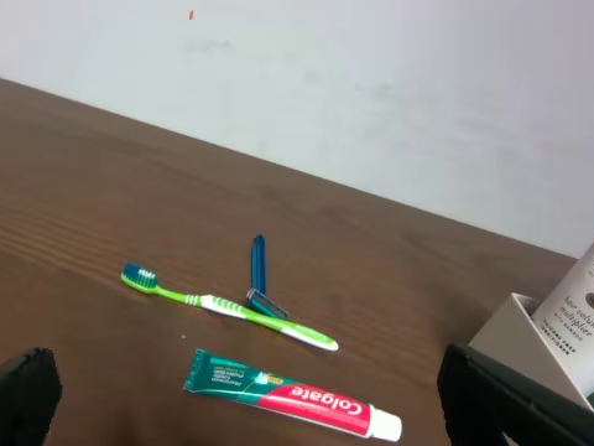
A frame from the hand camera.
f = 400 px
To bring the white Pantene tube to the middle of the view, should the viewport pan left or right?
right
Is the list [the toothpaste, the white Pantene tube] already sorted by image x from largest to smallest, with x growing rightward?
no
